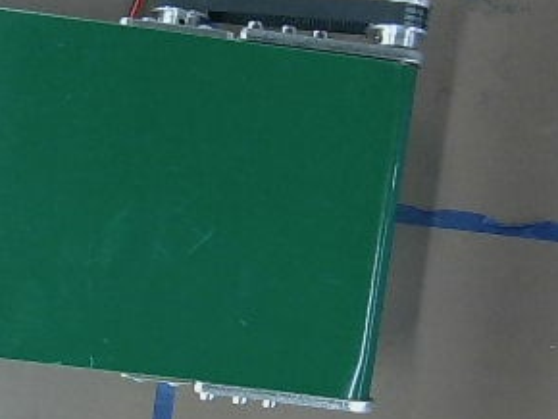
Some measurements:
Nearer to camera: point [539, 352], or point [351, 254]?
point [351, 254]
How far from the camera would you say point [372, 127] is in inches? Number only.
16
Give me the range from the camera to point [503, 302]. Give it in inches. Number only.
19
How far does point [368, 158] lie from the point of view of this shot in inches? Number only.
16
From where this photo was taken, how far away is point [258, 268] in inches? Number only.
15
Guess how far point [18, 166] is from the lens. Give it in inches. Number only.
15
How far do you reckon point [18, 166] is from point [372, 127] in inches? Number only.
6
